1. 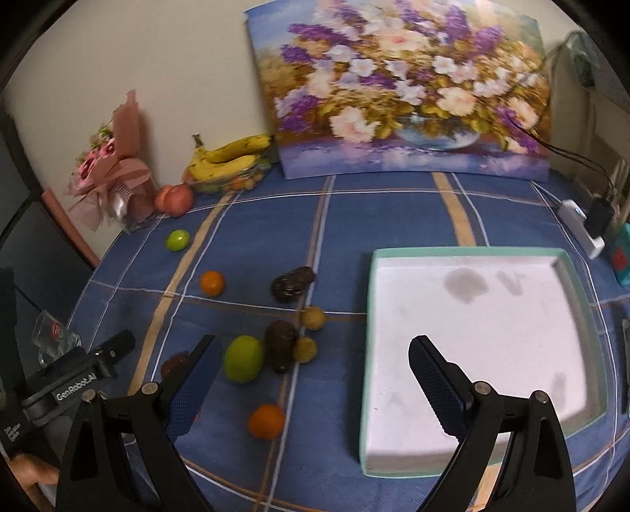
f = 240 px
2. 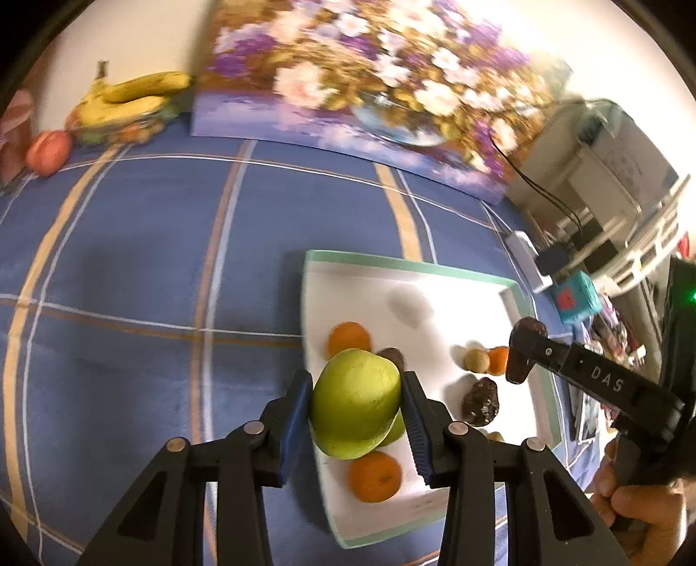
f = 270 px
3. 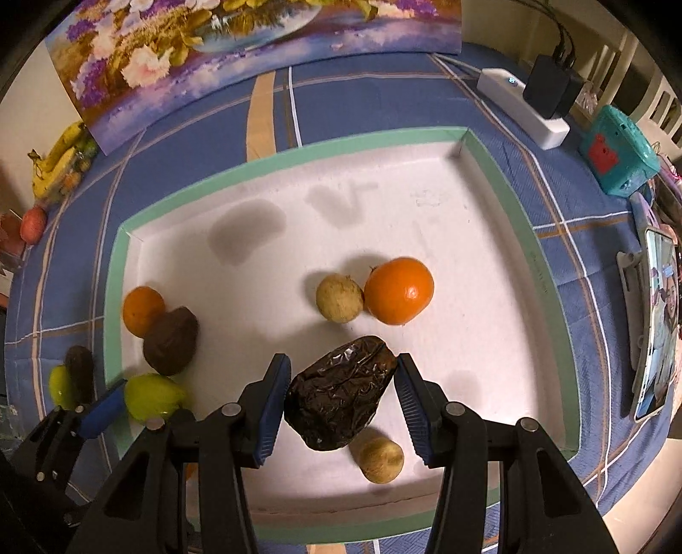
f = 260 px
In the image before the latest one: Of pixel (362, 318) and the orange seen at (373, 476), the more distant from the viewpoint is pixel (362, 318).
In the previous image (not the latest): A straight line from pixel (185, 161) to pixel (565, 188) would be 0.808 m long.
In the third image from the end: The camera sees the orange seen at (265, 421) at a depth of 0.177 m.
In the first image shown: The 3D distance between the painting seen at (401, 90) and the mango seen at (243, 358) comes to 0.461 m.
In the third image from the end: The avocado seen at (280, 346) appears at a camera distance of 0.225 m.
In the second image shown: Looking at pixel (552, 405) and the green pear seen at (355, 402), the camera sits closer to the green pear seen at (355, 402).
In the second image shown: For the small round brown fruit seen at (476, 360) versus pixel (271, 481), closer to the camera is pixel (271, 481).
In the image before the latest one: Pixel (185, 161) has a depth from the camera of 0.250 m.
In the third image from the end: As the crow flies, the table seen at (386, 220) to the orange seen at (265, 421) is 0.291 m.
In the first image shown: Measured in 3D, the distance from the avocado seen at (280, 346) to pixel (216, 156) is 0.448 m.
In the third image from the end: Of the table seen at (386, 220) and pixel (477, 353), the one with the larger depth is the table seen at (386, 220).
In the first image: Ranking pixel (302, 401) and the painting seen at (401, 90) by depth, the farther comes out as the painting seen at (401, 90).
